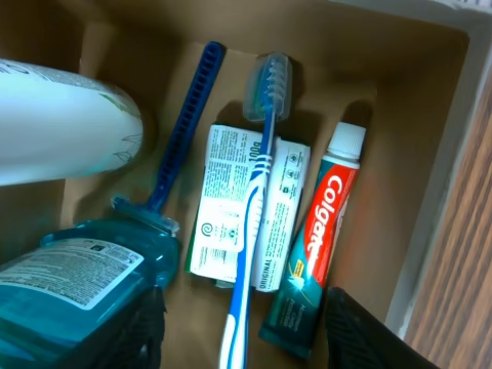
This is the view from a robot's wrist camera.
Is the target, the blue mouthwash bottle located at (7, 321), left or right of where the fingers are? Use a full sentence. The blue mouthwash bottle located at (7, 321) is positioned to the gripper's left.
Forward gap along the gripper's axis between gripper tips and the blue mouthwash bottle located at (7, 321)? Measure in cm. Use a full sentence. The gripper's remaining advance to be level with the blue mouthwash bottle located at (7, 321) is 0.6 centimetres.
